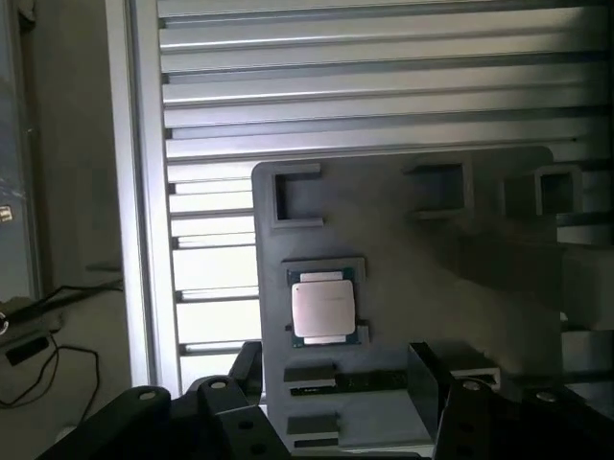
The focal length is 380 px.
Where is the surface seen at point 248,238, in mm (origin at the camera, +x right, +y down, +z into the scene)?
(-41, 3, 273)

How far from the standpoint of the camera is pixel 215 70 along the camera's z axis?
27.1 cm

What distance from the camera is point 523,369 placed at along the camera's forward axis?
273 mm

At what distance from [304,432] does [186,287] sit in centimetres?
12.9

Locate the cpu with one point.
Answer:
[324,308]

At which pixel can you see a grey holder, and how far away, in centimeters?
[413, 279], 26.8 centimeters

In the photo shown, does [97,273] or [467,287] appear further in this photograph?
[97,273]

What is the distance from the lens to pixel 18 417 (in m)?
1.12

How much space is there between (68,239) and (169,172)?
1009mm

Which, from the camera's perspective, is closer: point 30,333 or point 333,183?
point 333,183

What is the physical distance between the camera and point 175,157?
10.72 inches

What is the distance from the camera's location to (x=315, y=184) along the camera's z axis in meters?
0.27

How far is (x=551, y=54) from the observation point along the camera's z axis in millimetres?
271

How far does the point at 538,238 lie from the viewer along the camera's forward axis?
0.880 feet

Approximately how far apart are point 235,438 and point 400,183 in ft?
0.72

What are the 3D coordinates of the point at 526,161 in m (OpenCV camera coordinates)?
(0.156, -0.052, 0.266)

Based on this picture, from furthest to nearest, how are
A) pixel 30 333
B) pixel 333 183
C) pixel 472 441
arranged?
pixel 30 333 > pixel 333 183 > pixel 472 441

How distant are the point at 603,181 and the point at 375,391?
0.23m

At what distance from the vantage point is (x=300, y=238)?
267mm
